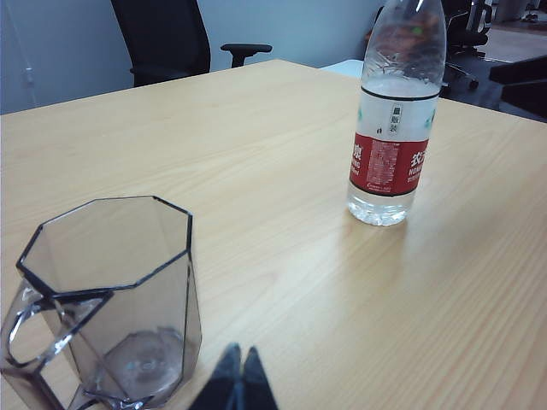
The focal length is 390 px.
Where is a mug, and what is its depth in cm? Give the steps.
Location: (106, 298)
Endpoints: (11, 302), (197, 302)
Apparent size = 197 − 11 = 186 px
Physical size ≈ 8.4 cm
Distance from the camera = focal length × physical size ÷ apparent size = 390 × 8.4 ÷ 186 = 17.6 cm
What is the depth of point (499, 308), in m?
0.293
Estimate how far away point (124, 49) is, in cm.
184.3
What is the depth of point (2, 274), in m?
0.315
